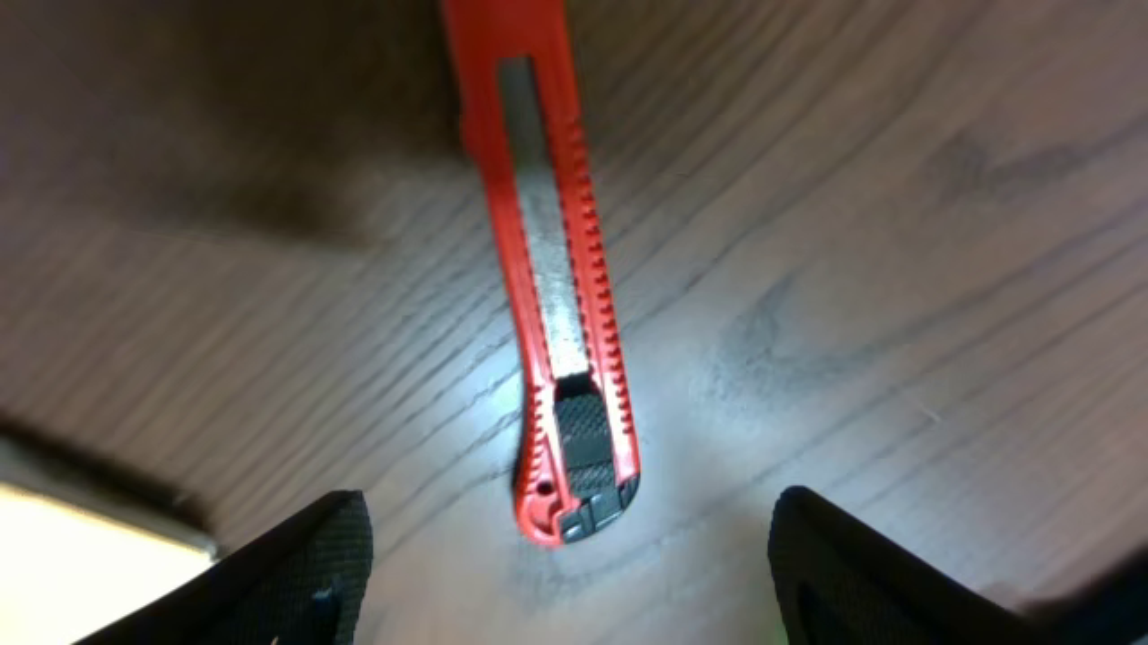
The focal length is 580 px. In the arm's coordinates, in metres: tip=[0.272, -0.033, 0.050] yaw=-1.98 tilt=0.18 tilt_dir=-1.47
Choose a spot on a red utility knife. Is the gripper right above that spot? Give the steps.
Red utility knife: pixel (576, 486)
Going straight down, the gripper lands at: (534, 383)
Error right in the picture ≈ 0.011 m
Error up in the picture ≈ -0.031 m
Picture right, in the arm's axes = (cos(yaw), sin(yaw)) = (cos(-1.98), sin(-1.98)) = (-0.398, -0.917)
Picture up, in the arm's axes = (-sin(yaw), cos(yaw)) = (0.917, -0.398)
Move = error right × picture right + error up × picture up = 0.011 × (-0.398, -0.917) + (-0.031) × (0.917, -0.398) = (-0.033, 0.002) m
Goal = tip + move = (0.272, -0.033) + (-0.033, 0.002) = (0.239, -0.031) m
Distance to move = √((-0.033)² + 0.002²) = 0.033 m
Lined up (within 0.02 m)? 0.033 ≥ 0.02, so no
